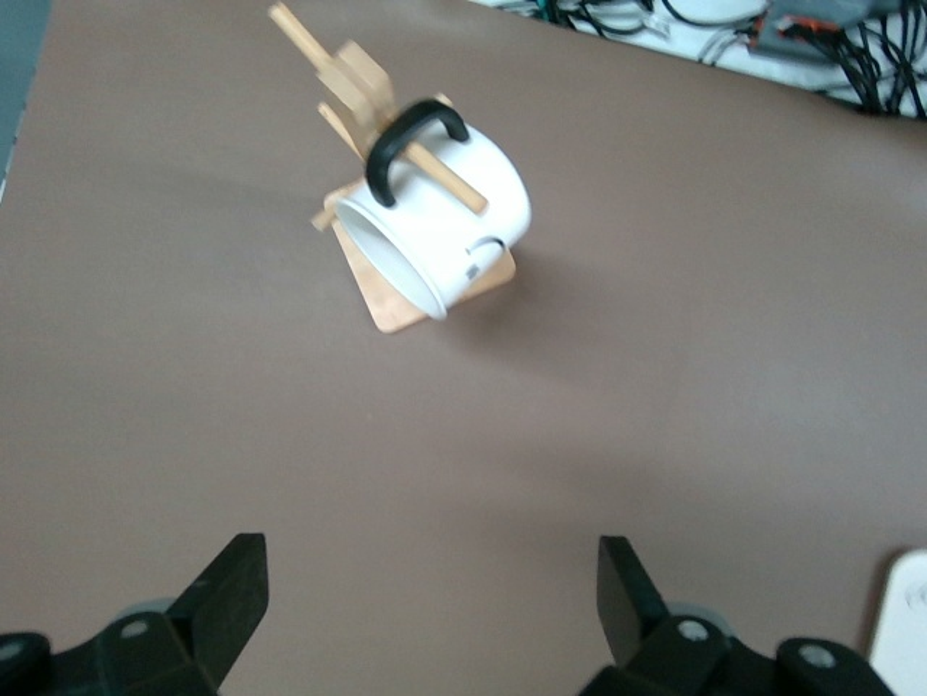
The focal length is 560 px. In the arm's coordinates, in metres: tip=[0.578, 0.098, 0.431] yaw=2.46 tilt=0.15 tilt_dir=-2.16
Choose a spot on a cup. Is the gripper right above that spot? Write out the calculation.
Cup: pixel (442, 218)
Spot straight below the gripper: (466, 437)
Gap right in the image ~ -0.005 m
Gap up in the image ~ 0.147 m
Image right, in the arm's axes = (cos(yaw), sin(yaw)) = (cos(2.46), sin(2.46)) = (-0.777, 0.630)
Image up, in the arm's axes = (-sin(yaw), cos(yaw)) = (-0.630, -0.777)
Move = gap right * image right + gap up * image up = -0.005 * (-0.777, 0.630) + 0.147 * (-0.630, -0.777) = (-0.089, -0.117) m
Target = tip + move = (0.578, 0.098) + (-0.089, -0.117) = (0.489, -0.019) m
Distance to move = sqrt((-0.089)**2 + (-0.117)**2) = 0.147 m
Lined up (within 0.02 m)? 0.147 >= 0.02, so no
